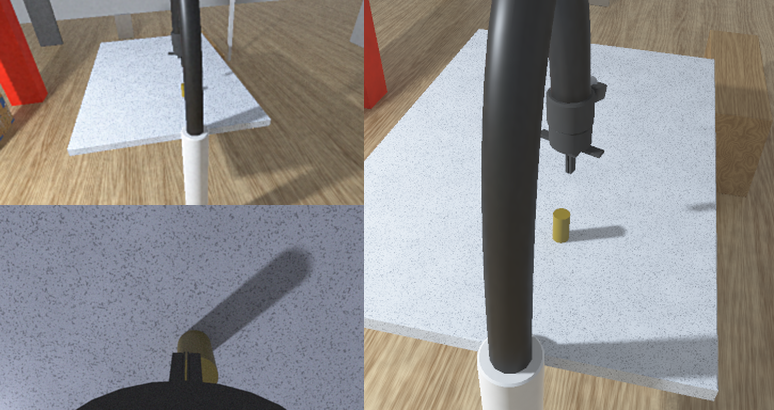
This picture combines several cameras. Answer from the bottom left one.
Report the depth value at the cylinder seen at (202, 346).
approximately 19.9 cm
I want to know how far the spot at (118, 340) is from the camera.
approximately 23.6 cm
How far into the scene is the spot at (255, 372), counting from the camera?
approximately 24.3 cm
